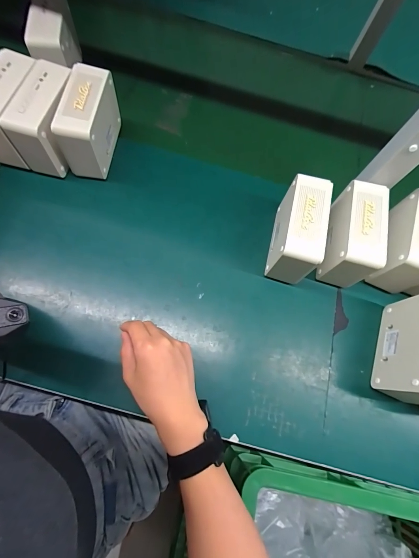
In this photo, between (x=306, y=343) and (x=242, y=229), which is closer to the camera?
(x=306, y=343)

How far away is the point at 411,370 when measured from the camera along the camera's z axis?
34.5 centimetres

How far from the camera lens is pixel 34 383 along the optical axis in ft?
1.200

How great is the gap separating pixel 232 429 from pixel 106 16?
94.9 cm

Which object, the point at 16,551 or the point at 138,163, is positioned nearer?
the point at 16,551

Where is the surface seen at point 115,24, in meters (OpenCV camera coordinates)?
(-0.235, -0.637, 0.670)

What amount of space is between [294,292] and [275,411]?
0.184m

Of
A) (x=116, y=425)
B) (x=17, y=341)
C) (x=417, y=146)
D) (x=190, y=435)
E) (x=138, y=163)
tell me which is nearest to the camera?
(x=190, y=435)

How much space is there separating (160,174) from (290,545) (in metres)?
0.756

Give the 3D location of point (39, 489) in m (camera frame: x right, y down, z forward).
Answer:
(-0.140, 0.174, 0.221)

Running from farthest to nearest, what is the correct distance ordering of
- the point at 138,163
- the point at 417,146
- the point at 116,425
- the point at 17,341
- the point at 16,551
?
the point at 138,163 → the point at 116,425 → the point at 17,341 → the point at 417,146 → the point at 16,551

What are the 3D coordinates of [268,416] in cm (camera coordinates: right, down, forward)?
(8.4, 19.7, 38.2)

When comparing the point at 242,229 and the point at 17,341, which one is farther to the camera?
the point at 242,229

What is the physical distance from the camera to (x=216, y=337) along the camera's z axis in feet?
1.459

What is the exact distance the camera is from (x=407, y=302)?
401 mm

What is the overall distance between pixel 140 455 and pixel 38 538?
0.276 meters

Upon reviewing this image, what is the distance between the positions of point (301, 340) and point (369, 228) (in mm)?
191

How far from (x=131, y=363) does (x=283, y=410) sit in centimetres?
23.2

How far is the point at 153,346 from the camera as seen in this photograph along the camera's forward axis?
28.3cm

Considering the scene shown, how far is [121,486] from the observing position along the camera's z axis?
0.422m

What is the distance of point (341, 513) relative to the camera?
52.8cm

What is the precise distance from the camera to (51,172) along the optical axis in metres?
0.447

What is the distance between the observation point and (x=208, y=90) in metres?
0.589
